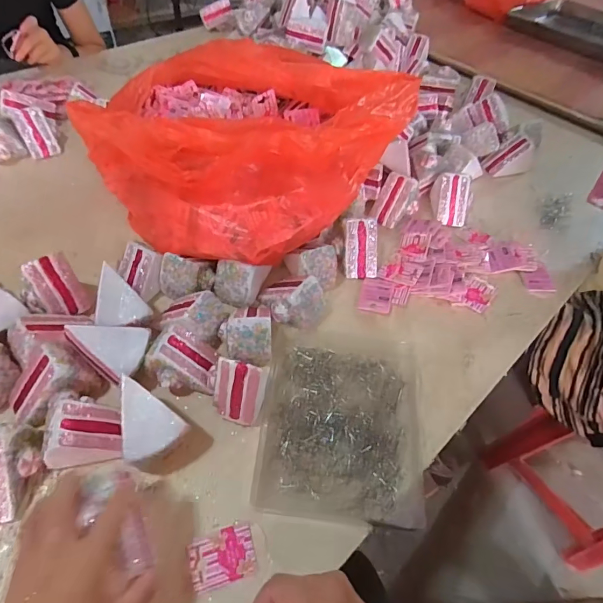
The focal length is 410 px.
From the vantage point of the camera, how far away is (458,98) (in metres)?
1.073

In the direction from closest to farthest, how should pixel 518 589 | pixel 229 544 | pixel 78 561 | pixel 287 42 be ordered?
pixel 78 561 < pixel 229 544 < pixel 287 42 < pixel 518 589

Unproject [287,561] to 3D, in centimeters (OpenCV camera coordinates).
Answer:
(-1.4, 25.8, 40.2)

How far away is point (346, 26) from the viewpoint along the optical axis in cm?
106.3

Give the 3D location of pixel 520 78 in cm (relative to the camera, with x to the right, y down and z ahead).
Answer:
(72.3, -73.6, 133.9)

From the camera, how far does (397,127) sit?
22.71 inches

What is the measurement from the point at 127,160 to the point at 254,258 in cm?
25.7

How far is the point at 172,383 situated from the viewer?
0.473m

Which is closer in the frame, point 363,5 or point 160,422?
point 160,422

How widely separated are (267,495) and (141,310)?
0.267 meters

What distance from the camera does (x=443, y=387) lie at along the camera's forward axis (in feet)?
1.755

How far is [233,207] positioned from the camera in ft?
1.754

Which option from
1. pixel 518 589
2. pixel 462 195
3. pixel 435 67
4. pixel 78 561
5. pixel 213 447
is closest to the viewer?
pixel 78 561

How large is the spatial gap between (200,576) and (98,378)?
245 mm

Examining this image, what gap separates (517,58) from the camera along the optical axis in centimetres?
143.8

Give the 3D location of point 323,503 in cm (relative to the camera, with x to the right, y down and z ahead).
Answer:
(2.4, 21.5, 43.1)

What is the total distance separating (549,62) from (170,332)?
5.291 feet

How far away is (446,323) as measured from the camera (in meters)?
0.598

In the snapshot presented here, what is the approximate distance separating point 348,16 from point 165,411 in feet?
3.674

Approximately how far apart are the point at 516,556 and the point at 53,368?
1.405 metres

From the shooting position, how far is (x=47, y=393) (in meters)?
0.444

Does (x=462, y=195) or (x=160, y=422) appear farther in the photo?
(x=462, y=195)

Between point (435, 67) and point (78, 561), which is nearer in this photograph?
point (78, 561)
